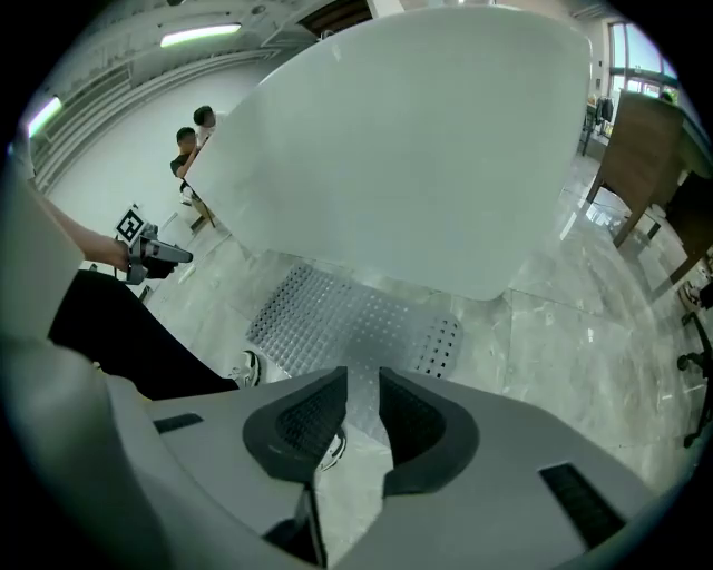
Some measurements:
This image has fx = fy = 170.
Give the depth of the mat at column 344, row 318 relative to the camera. Answer in a sentence.
Answer: The z-distance from the camera to the mat at column 344, row 318 is 50.9 cm.
How distant is the mat at column 344, row 318 from point column 203, row 267? Answer in a sentence.
Answer: distance from point column 203, row 267 to the mat at column 344, row 318 is roughly 135.8 cm
Compute the depth of point column 295, row 371 in camera coordinates. Answer in a sentence.
Answer: The z-distance from the camera to point column 295, row 371 is 44.8 cm.
Please give distance of point column 435, row 269 from point column 295, row 371. Answer in a sentence.
Answer: The actual distance between point column 435, row 269 and point column 295, row 371 is close to 48.5 cm.
Distance of point column 203, row 267 from camera < 200 cm? (Y/N)
Answer: Y
Point column 450, row 379 — depth? Answer in a sentence.
Answer: The camera is separated from point column 450, row 379 by 34.4 cm.
What's the depth to point column 480, row 276? Answer in a sentence.
Answer: Along the camera's viewing axis, point column 480, row 276 is 35.2 cm out.
